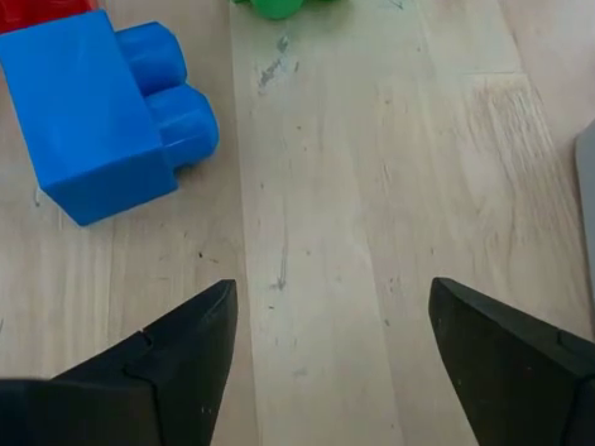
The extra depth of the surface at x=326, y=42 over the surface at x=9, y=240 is 1.9 inches.
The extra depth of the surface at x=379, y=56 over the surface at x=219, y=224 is 1.5 inches.
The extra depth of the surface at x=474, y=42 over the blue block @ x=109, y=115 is 2.9 inches.
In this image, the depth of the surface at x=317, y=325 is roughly 5.7 inches.
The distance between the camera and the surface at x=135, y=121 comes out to 5.2 inches.
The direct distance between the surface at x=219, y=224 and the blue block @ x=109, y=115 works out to 2.1 inches.
